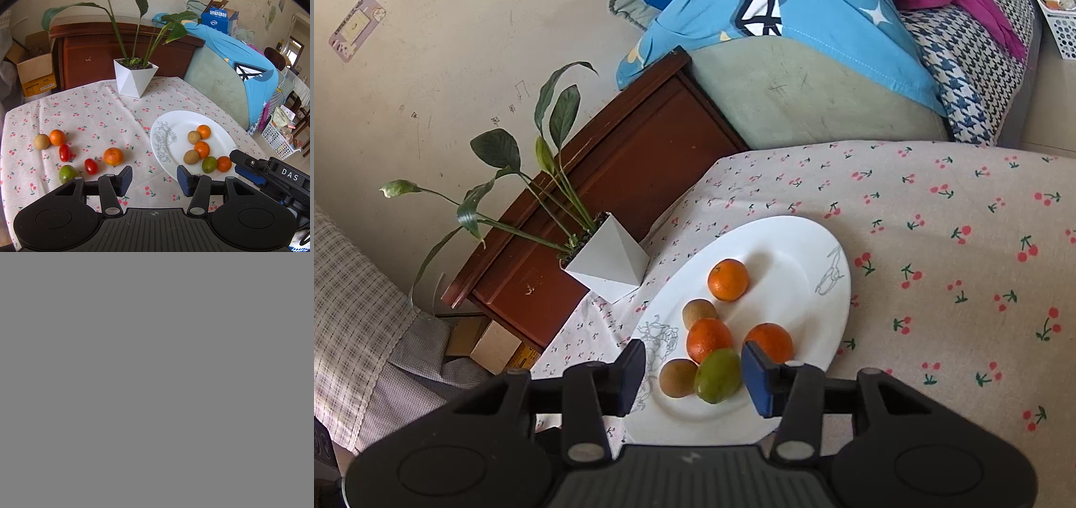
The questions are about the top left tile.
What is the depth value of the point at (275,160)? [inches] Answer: I'd say 4.4 in.
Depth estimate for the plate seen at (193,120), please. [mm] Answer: The plate seen at (193,120) sits about 341 mm away.
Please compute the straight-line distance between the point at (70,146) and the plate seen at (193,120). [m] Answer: That's roughly 0.273 m.
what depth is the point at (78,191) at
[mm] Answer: About 71 mm.
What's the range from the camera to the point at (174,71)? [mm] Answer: Maybe 505 mm.
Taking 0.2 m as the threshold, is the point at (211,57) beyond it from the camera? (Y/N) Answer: Y
